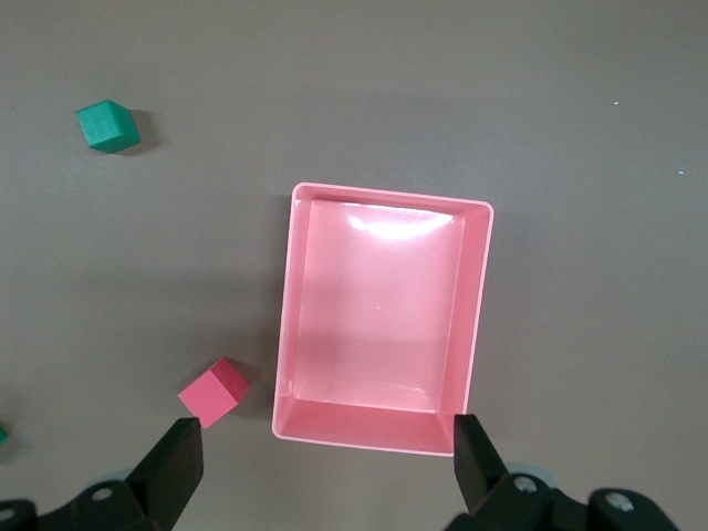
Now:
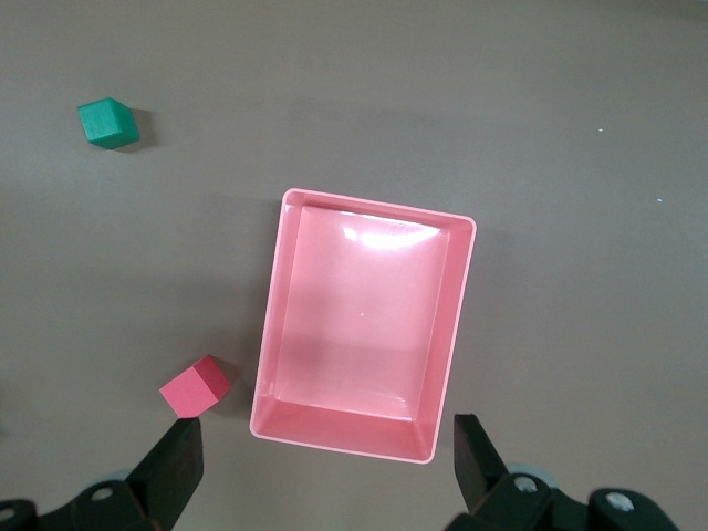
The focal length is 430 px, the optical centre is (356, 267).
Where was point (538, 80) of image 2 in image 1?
[548, 54]
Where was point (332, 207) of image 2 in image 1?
[342, 199]
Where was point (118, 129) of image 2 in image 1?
[119, 132]
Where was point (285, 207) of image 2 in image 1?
[295, 202]
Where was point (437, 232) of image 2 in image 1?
[450, 219]
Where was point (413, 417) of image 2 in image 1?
[436, 409]
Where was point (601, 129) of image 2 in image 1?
[616, 103]
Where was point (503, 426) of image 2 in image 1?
[529, 413]
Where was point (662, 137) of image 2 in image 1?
[681, 107]
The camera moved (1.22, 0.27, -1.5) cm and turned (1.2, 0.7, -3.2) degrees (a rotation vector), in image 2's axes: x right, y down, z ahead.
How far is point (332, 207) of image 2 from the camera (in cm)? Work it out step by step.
In image 1: (342, 199)
Lens distortion: small
Corrected for the turn = (342, 199) rotated by (-1.2, -0.7, 3.2) degrees = (340, 207)
Shift in x = 340 − 332 = 8 px, too small to triangulate
Estimated depth ≈ 60.5 cm
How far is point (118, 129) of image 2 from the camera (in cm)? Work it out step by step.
In image 1: (119, 132)
Lens distortion: small
Corrected for the turn = (119, 132) rotated by (-1.2, -0.7, 3.2) degrees = (121, 128)
Shift in x = 121 − 118 = 3 px, too small to triangulate
Estimated depth ≈ 56.8 cm
